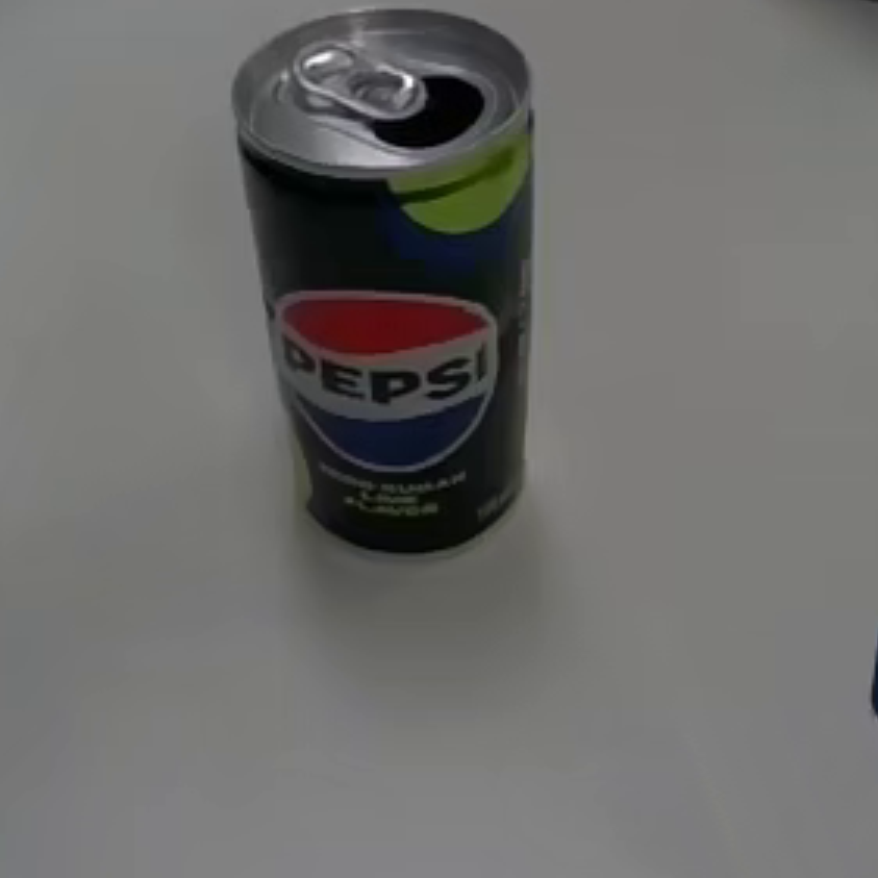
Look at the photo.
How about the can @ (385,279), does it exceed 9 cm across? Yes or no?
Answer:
no
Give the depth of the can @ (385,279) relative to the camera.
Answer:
8.1 in
